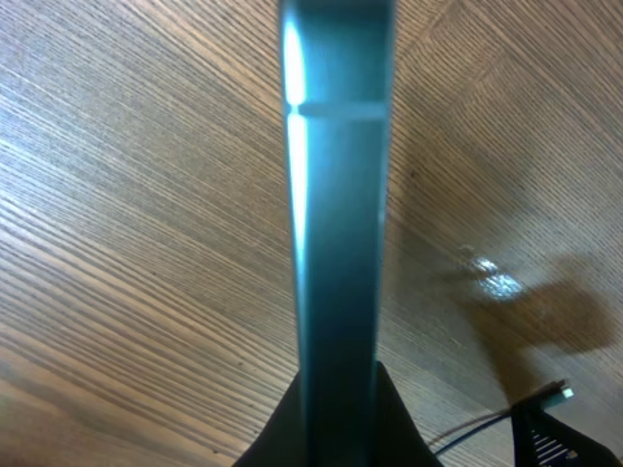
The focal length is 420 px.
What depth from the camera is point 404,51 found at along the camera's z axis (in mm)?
206

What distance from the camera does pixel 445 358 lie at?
0.972ft

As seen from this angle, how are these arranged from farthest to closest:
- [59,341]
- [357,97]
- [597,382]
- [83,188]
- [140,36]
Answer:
[597,382] > [59,341] > [83,188] > [140,36] > [357,97]

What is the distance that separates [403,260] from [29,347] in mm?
248

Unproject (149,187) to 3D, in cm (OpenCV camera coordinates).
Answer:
(-8.7, -2.5, 23.6)

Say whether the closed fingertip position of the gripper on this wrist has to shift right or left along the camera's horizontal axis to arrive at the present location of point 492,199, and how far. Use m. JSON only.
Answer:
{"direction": "right", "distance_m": 0.101}

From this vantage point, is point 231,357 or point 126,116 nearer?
point 126,116

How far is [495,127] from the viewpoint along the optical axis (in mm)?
223

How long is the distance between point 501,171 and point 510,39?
0.229ft

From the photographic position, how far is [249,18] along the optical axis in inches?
7.85

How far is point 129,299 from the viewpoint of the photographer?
268 mm

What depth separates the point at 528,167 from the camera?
0.233 m

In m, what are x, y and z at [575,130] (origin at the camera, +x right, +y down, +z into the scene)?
(0.148, -0.058, 0.223)

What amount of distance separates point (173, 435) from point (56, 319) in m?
0.125

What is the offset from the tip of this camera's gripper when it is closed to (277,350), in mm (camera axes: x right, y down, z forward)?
(-29, 46, 195)

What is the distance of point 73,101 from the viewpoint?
21.6 centimetres

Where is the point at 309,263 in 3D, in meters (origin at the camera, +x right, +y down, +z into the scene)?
(0.000, 0.004, 0.049)

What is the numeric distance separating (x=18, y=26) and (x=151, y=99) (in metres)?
0.062

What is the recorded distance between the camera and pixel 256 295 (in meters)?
0.269

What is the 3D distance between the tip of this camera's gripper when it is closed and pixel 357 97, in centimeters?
7.2

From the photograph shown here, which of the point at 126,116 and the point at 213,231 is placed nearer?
the point at 126,116

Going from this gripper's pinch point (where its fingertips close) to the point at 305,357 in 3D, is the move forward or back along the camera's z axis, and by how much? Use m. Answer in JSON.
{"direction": "back", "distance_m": 0.040}

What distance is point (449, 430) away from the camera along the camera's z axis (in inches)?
13.05

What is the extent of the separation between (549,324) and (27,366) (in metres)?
0.358

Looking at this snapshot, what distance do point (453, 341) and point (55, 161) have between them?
0.267 m

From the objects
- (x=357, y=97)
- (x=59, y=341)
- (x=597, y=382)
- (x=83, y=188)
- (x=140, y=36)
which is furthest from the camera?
(x=597, y=382)
